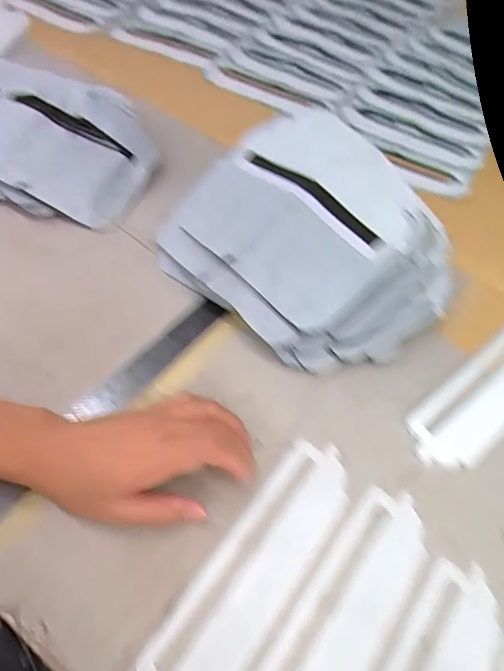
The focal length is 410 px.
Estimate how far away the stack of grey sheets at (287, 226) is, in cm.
35.4
